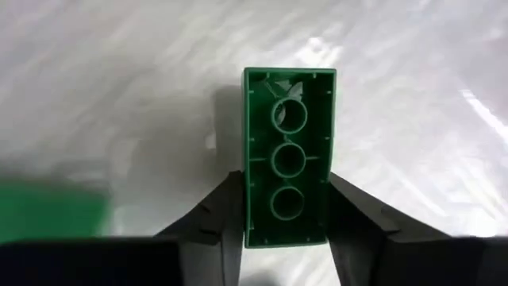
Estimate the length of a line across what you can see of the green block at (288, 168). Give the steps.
True span ≈ 6.0 cm
Endpoints: (288, 68), (288, 245)
Span in pixels = 245 - 68 = 177 px
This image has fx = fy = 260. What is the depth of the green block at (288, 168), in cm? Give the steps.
Distance from the camera = focal length × true span / span in pixels = 260 × 6.0 / 177 = 8.8 cm
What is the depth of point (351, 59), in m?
0.135
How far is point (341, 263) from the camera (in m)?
0.081
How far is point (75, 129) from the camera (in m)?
0.099
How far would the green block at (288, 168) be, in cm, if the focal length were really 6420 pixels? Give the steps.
Distance from the camera = focal length × true span / span in pixels = 6420 × 6.0 / 177 = 217.6 cm
